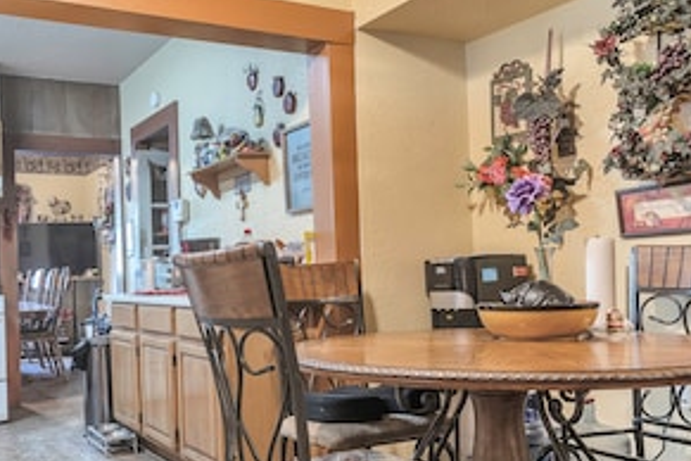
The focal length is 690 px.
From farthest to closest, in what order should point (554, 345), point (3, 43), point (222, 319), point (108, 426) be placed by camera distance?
point (3, 43) → point (108, 426) → point (554, 345) → point (222, 319)

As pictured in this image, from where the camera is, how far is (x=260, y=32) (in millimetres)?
2887

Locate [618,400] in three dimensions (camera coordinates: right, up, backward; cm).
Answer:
(105, -68, -288)

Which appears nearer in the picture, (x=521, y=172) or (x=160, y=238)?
(x=521, y=172)

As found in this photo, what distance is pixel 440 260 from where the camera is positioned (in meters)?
3.19

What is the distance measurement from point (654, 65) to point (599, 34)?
33 cm

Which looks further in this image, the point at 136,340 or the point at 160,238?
the point at 160,238

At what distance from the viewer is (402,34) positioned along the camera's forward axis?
10.8 feet

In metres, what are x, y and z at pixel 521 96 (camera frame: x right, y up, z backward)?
(0.72, 0.57, -3.13)

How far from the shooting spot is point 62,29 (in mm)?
4379

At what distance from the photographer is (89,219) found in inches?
357

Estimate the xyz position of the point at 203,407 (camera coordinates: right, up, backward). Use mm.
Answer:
(-653, -798, -3001)

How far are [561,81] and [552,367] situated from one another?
198cm

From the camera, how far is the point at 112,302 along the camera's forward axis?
156 inches

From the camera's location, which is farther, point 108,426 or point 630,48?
point 108,426

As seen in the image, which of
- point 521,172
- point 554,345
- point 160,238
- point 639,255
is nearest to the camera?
point 554,345

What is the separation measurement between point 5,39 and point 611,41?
3739 mm

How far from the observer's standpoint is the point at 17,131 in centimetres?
526

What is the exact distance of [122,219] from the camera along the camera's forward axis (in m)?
5.79

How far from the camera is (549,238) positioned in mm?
3077

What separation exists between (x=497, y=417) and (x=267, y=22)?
1872mm

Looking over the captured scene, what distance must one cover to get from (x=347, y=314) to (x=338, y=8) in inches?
54.8

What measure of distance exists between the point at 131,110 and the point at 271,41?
2.95 m
